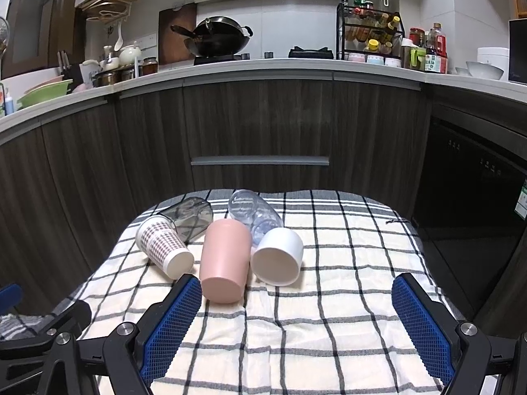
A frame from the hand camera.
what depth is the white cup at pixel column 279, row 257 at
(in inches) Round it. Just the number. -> 13
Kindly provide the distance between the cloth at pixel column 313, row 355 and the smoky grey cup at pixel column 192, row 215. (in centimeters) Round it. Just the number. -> 32
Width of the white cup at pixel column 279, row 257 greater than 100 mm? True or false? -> False.
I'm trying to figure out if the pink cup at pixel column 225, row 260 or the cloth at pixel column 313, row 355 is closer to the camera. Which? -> cloth
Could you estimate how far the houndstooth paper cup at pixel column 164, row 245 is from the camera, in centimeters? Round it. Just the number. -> 33
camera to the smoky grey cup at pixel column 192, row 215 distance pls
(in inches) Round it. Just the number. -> 17
